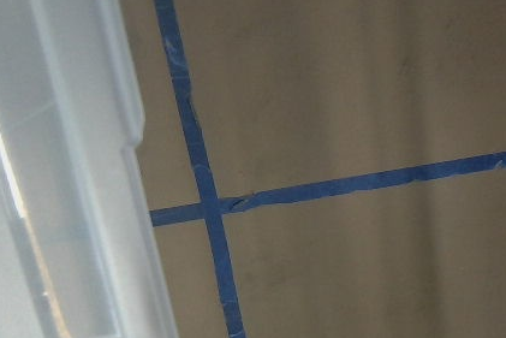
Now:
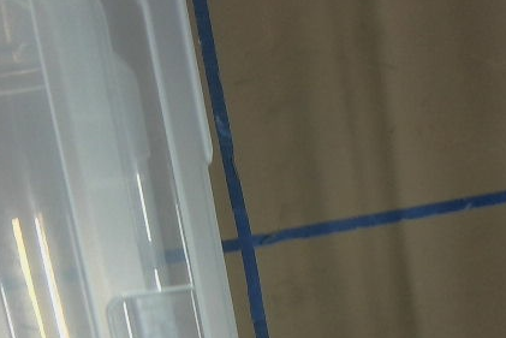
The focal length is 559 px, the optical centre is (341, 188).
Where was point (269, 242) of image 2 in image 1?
[242, 208]
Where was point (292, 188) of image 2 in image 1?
[271, 138]
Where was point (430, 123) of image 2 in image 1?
[457, 53]
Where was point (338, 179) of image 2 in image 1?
[332, 128]
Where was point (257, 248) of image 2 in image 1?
[226, 215]
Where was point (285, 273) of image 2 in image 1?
[262, 247]
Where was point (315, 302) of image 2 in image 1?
[300, 282]
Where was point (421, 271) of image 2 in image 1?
[434, 244]
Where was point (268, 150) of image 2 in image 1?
[238, 88]
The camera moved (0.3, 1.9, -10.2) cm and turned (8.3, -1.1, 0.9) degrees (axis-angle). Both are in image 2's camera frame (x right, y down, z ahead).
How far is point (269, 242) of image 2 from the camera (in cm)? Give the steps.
Match in image 1: (242, 208)
Lens distortion: small
With the camera's turn undone = (242, 208) rotated by (-8.3, 1.1, -0.9) degrees = (253, 291)
Shift in y = 291 − 242 = 49 px
Pixels from centre = 291 − 188 = 103 px
Depth = (focal length × move down − pixels from centre × move ahead) ÷ shift = (559 × 1.9 − 103 × (-10.2)) ÷ 49 = (1062.1 − (-1050.6)) ÷ 49 = 2112.7 ÷ 49 = 43.1 cm
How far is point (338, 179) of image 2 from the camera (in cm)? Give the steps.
Match in image 1: (332, 128)
Lens distortion: small
With the camera's turn undone = (332, 128) rotated by (-8.3, 1.1, -0.9) degrees = (342, 209)
Shift in y = 209 − 179 = 30 px
Pixels from centre = 209 − 188 = 21 px
Depth = (focal length × move down − pixels from centre × move ahead) ÷ shift = (559 × 1.9 − 21 × (-10.2)) ÷ 30 = (1062.1 − (-214.2)) ÷ 30 = 1276.3 ÷ 30 = 42.5 cm
